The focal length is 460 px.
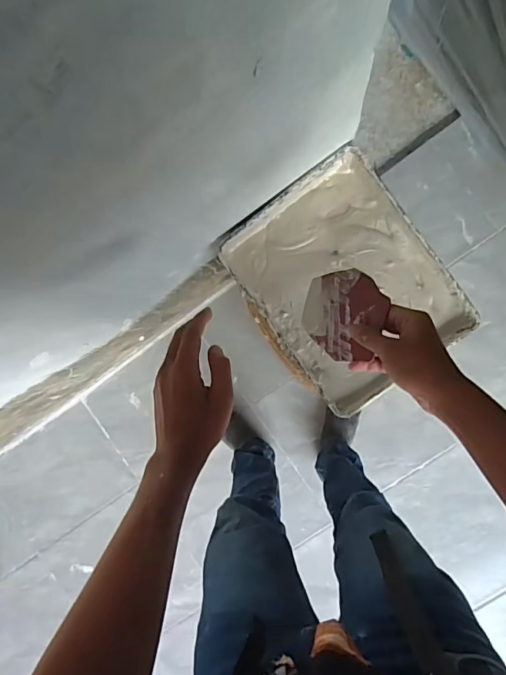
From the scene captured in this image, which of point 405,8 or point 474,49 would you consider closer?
point 474,49

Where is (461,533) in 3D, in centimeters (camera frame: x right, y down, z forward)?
(53.2, 50.1, 116.8)

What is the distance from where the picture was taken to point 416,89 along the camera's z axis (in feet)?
3.943

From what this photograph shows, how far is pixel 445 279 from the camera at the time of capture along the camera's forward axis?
2.375 feet

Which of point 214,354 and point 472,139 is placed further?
point 472,139

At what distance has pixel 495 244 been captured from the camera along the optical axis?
1.156m

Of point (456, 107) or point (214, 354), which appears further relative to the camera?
point (456, 107)

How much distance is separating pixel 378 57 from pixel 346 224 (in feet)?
2.369

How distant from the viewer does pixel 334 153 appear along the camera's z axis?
697 millimetres

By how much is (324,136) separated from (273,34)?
313mm

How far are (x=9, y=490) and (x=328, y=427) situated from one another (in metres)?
0.940

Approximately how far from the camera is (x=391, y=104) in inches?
48.15

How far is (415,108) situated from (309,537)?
3.858 ft

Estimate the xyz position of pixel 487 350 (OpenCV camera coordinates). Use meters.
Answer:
(0.587, 0.034, 1.140)

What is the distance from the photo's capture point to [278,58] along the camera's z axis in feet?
1.165

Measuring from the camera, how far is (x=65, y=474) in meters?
1.351

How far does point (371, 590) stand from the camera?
620 mm

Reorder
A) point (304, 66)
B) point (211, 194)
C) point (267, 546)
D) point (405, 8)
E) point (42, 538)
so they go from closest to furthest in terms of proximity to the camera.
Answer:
point (304, 66)
point (211, 194)
point (267, 546)
point (405, 8)
point (42, 538)

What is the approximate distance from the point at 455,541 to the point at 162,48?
127.2cm

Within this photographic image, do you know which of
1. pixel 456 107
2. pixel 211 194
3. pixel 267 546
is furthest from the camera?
pixel 456 107

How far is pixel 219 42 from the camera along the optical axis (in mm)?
300

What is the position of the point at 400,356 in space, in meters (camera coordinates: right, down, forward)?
(0.138, 0.018, 0.428)

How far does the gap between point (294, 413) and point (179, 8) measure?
1.041 meters
